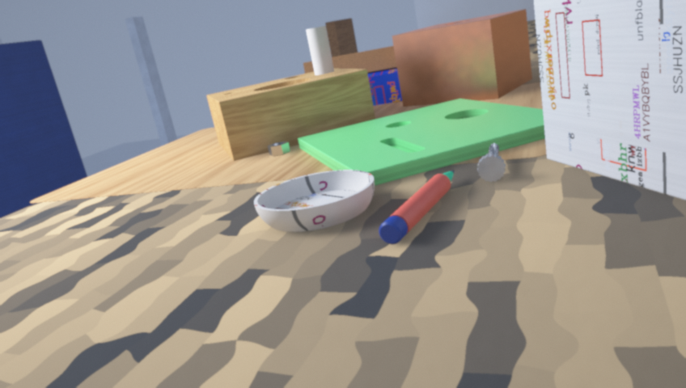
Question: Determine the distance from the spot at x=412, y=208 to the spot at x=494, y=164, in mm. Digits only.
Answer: 66

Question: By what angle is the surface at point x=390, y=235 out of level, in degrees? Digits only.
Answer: 90

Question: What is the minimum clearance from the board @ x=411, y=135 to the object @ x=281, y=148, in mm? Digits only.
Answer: 10

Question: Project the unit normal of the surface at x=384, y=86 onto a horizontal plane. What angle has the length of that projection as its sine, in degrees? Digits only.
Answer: 90

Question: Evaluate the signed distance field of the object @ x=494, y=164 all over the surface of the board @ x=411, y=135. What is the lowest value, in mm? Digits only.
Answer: 13

